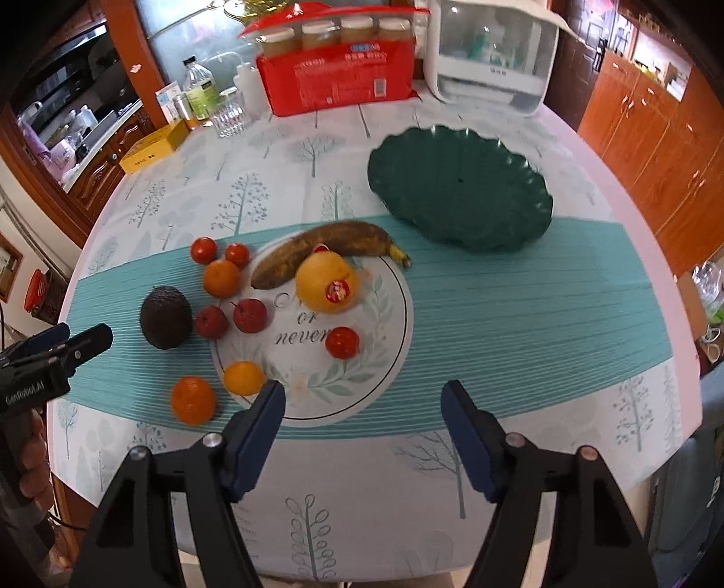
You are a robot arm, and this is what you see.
Which is at less depth: point column 560, row 464 or point column 365, row 503? Tell me briefly.
Point column 560, row 464, by the look of it.
How much distance separates the camera from point column 525, row 137? Answer in a sentence.
It's 37.9 cm away.
Okay, point column 445, row 164 versus point column 542, row 389: which one's closer to the camera? Answer in a sentence.
Point column 542, row 389 is nearer the lens.
How long would a straight line from point column 525, row 137 to point column 445, row 164 be? Tell me briefly.
~23.8 cm
At what distance from the camera does point column 190, row 444 appear? Answer in a sentence.
That's 21.0 cm.
Please report the distance between the lens and point column 472, row 109. Tell me briefly.
42.4 cm.
